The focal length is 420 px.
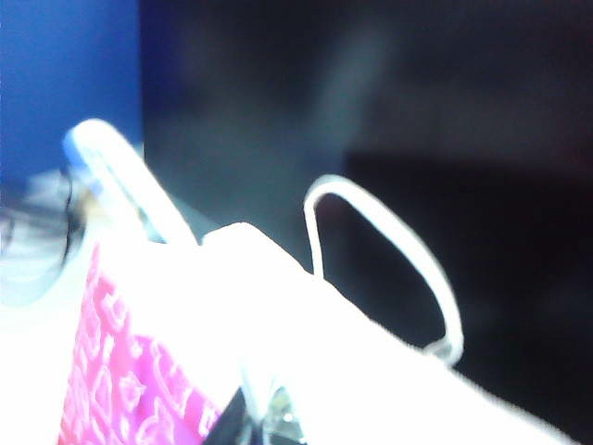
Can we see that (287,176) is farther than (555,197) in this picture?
Yes

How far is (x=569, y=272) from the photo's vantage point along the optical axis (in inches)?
10.73

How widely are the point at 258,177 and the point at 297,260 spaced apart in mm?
90

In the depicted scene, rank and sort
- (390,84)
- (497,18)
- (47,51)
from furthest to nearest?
(47,51), (390,84), (497,18)

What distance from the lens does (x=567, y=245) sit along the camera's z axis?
26.5 cm

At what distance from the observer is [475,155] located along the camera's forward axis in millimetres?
269

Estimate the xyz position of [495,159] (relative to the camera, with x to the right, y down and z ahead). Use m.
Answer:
(0.121, -0.038, 0.264)

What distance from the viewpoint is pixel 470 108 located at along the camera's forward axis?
25.8 cm

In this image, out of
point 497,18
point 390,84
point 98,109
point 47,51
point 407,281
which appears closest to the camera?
point 497,18

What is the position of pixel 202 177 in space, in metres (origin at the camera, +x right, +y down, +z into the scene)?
(-0.101, -0.044, 0.429)

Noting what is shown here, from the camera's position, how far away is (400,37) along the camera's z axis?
26.0cm

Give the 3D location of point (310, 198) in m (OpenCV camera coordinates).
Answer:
(0.008, -0.019, 0.363)

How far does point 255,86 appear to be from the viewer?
337 millimetres

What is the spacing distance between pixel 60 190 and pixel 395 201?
22.47 inches

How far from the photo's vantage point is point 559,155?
0.799 ft

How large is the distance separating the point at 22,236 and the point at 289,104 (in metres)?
0.462

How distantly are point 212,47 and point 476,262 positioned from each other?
264mm

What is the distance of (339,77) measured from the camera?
0.966ft

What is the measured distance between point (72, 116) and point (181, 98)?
0.351 m

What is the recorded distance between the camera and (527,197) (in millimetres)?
264

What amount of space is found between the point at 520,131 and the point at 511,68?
0.120 ft

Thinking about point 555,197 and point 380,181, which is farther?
point 380,181
